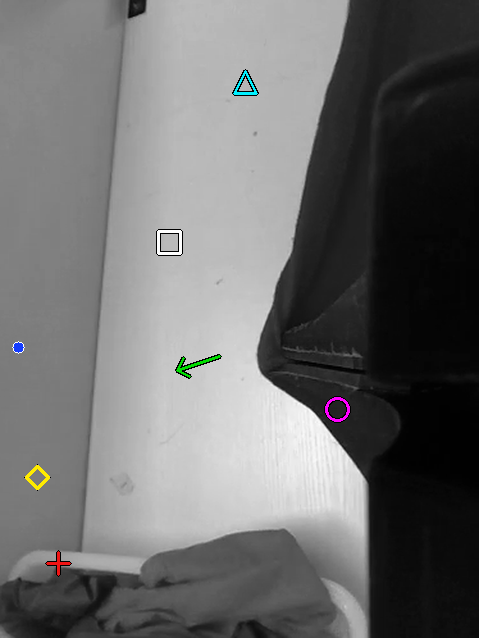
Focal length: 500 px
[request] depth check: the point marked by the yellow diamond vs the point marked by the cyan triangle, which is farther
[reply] The point marked by the cyan triangle.
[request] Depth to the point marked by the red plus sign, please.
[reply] 46.9 centimeters.
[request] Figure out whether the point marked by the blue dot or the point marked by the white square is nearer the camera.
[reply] The point marked by the blue dot.
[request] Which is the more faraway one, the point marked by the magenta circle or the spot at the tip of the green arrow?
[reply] The spot at the tip of the green arrow.
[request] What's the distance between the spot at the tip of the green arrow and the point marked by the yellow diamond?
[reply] 19.2 centimeters.
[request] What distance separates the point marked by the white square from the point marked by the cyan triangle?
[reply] 24.4 centimeters.
